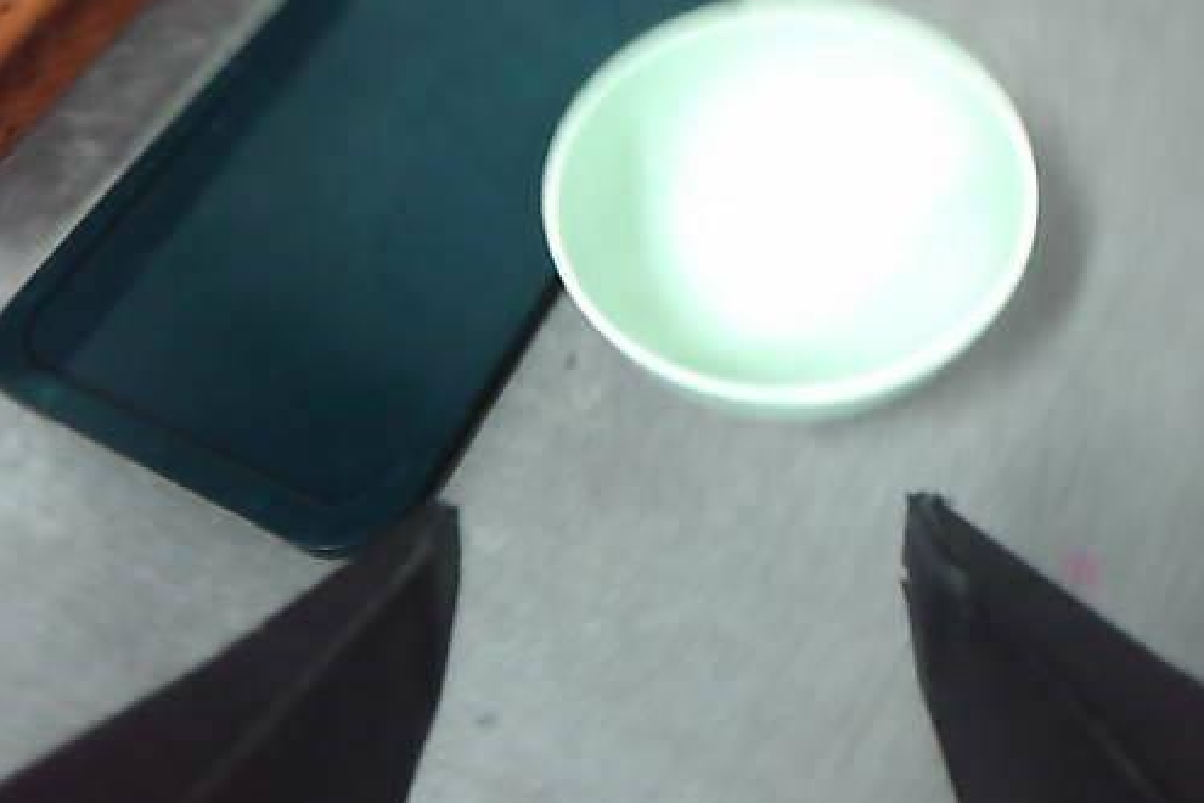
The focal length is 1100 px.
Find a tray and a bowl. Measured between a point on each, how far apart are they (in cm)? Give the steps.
Tray: at (288, 315), depth ≈ 35.9 cm
Bowl: at (791, 186), depth ≈ 37.5 cm
Difference in the image plane ≈ 17.1 cm
Depth difference = 37.5 − 35.9 = 1.6 cm
Distance = √(difference in the image plane² + depth difference²) = √(17.1² + 1.6²) = 17.2 cm
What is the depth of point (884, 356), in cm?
33.7
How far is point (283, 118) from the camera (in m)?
0.402
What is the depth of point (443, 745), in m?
0.291
